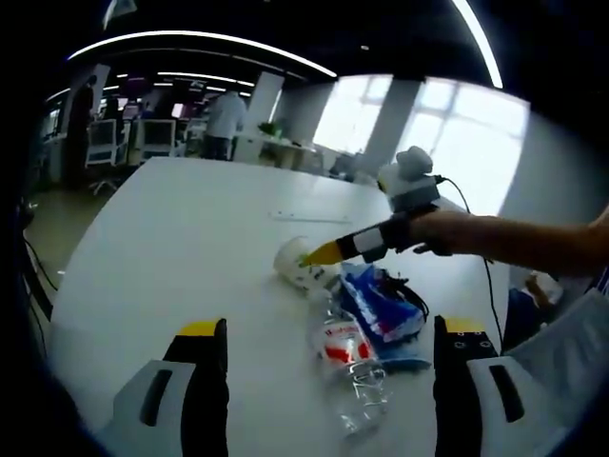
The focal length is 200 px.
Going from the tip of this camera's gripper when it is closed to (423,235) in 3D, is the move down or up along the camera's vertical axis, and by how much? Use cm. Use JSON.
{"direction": "up", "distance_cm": 5.0}

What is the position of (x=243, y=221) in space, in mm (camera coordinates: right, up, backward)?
(-180, 30, -420)

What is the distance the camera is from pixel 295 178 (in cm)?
94.5

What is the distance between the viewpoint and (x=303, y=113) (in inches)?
178.48

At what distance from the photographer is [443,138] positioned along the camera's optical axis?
2.145m

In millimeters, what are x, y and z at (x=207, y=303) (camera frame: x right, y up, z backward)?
(-146, -85, -211)

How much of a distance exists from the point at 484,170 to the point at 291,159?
312.3 cm

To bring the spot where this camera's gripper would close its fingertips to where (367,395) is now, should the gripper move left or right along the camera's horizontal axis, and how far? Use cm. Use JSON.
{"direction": "right", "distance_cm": 5.0}

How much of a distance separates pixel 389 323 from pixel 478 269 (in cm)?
76.2

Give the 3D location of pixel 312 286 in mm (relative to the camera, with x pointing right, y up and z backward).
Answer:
(-16, -69, -266)

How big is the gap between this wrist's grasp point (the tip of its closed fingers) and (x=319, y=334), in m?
0.082

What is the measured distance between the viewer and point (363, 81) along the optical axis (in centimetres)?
314.3

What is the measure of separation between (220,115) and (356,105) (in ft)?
8.516

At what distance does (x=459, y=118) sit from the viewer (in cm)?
191.0

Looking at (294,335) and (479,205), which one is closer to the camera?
(294,335)

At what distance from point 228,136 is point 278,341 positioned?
267.2 cm

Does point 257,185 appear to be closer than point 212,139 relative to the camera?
Yes

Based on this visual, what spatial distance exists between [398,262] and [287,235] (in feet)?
0.946

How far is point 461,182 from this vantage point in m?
2.025

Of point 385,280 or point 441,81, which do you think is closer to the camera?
point 385,280

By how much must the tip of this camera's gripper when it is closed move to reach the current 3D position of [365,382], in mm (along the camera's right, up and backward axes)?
(39, -82, -19)

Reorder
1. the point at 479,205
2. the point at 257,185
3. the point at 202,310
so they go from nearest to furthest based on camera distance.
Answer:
the point at 202,310, the point at 257,185, the point at 479,205

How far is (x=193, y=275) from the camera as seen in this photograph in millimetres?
238

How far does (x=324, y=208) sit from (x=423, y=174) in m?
0.488

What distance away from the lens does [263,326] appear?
0.217m

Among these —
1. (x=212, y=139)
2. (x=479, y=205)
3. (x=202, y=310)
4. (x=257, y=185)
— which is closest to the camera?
(x=202, y=310)

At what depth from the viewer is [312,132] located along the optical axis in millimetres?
4322
